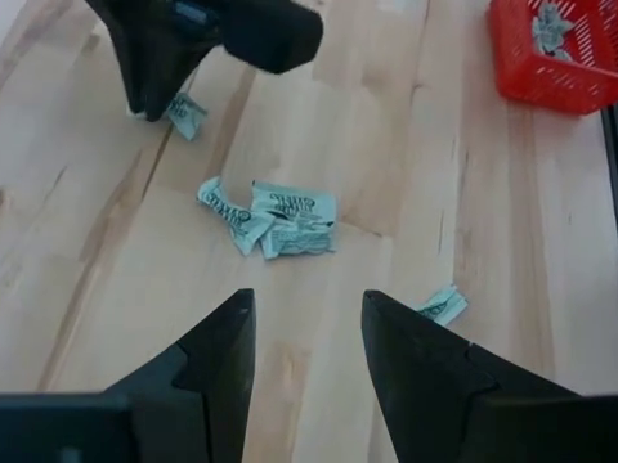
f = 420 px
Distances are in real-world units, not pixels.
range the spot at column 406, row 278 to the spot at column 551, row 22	31.4 cm.
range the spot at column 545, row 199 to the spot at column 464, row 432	34.3 cm.
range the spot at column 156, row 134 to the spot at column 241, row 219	9.2 cm.
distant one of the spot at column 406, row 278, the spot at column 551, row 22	The spot at column 551, row 22.
